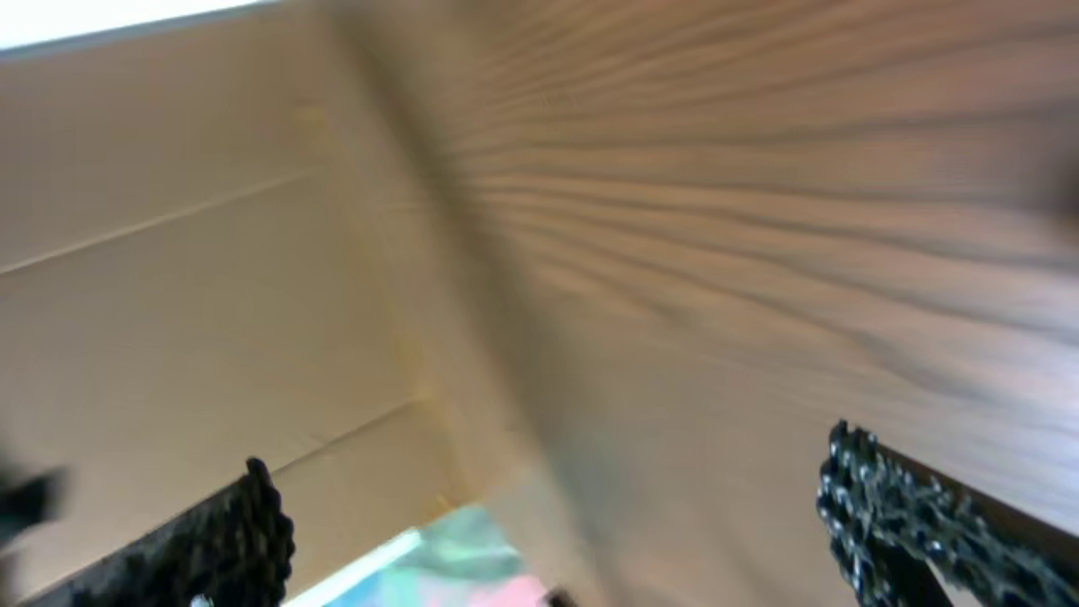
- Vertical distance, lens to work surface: 5 inches
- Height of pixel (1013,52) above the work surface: 0 inches
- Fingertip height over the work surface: 4 inches
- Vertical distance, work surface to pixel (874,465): 2 inches
